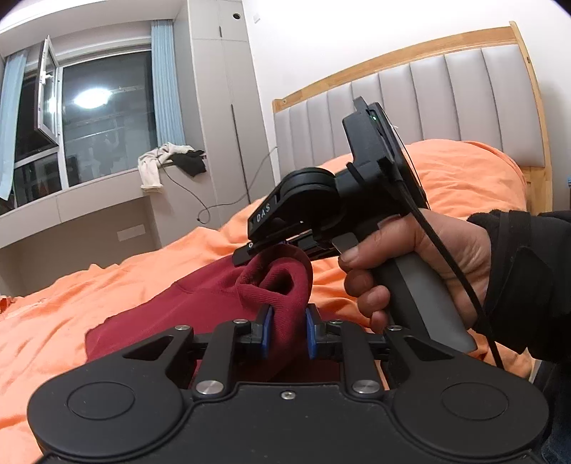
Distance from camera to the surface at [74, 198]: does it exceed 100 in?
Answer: No
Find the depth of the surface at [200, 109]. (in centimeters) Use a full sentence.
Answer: The camera is separated from the surface at [200, 109] by 180 cm.
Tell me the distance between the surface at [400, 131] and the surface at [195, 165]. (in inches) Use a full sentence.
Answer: In the real scene, the surface at [400, 131] and the surface at [195, 165] are separated by 56 in, point to point.
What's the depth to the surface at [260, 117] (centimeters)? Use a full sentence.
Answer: The distance from the camera to the surface at [260, 117] is 210 cm.
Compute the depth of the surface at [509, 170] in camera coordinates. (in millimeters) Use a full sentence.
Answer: Relative to the camera, the surface at [509, 170] sits at a depth of 494 mm.
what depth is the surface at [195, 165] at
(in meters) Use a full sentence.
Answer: The depth of the surface at [195, 165] is 1.80 m.
